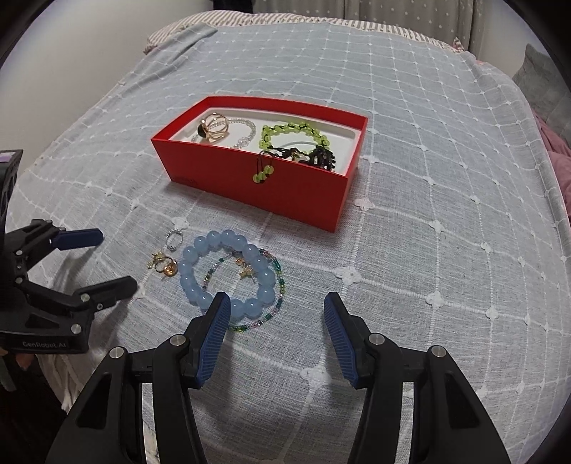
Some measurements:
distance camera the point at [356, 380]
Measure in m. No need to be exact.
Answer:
0.06 m
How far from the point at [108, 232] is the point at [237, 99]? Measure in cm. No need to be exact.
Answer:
20 cm
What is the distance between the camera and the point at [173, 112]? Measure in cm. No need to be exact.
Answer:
32 cm
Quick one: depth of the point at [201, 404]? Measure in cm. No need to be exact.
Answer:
11 cm
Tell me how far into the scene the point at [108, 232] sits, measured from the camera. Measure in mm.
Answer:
182 mm
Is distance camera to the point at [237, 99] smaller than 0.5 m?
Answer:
yes
